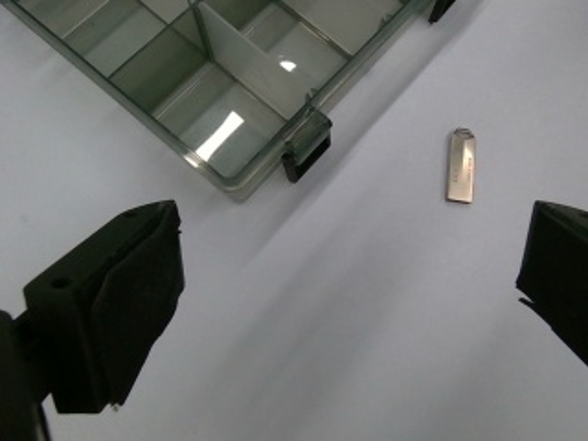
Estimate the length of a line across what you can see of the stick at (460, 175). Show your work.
Actual span ≈ 3.8 cm
Edge pixels: (459, 201), (462, 129)
Apparent span = √((462 − 459)² + (201 − 129)²) = 72 px
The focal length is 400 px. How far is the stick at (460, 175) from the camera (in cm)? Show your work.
Depth = focal length × actual span / apparent span = 400 × 3.8 / 72 = 21.1 cm
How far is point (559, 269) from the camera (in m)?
0.083
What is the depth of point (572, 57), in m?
0.223
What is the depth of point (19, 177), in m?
0.181
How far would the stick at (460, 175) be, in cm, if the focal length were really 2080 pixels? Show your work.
Depth = focal length × actual span / apparent span = 2080 × 3.8 / 72 = 109.8 cm
